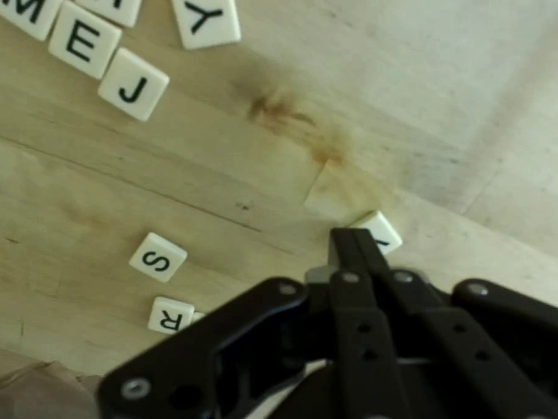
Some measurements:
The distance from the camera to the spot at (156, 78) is 15.0 cm.
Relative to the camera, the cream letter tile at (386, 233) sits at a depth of 18.7 cm.
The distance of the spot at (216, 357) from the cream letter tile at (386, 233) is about 11.1 cm.
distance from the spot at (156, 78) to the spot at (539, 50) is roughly 12.6 cm
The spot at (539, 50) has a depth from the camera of 15.1 cm.
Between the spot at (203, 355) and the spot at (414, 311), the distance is 5.1 cm.
